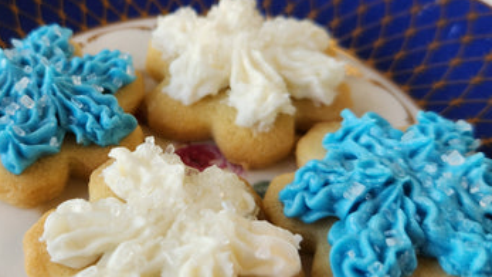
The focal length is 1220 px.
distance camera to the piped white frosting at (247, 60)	32.1 centimetres
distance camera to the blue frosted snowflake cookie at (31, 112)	30.6 centimetres
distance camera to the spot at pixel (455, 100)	33.4 centimetres
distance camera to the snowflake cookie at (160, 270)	27.8 centimetres
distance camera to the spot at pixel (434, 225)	28.4 centimetres
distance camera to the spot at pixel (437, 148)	29.8 centimetres
